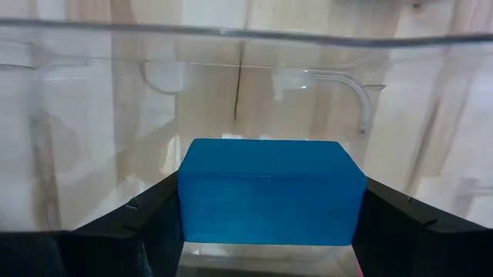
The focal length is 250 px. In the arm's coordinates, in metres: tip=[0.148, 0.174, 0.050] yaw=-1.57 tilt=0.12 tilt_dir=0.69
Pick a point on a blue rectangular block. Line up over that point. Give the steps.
Blue rectangular block: pixel (269, 188)
Where the gripper would land: (269, 178)
Gap right in the picture: about -0.001 m
Gap up in the picture: about 0.008 m (as if seen from straight overhead; perspective puts the point's pixel below the landing spot)
Picture right, in the arm's axes = (cos(yaw), sin(yaw)) = (cos(-1.57), sin(-1.57)) = (0.001, -1.000)
Picture up, in the arm's axes = (-sin(yaw), cos(yaw)) = (1.000, 0.001)
Move = gap right * picture right + gap up * picture up = -0.001 * (0.001, -1.000) + 0.008 * (1.000, 0.001) = (0.008, 0.001) m
Goal = tip + move = (0.148, 0.174) + (0.008, 0.001) = (0.156, 0.175) m
Length of the move = sqrt(0.008^2 + 0.001^2) = 0.008 m
Lined up before the move (within 0.02 m)? 0.008 < 0.02, so yes
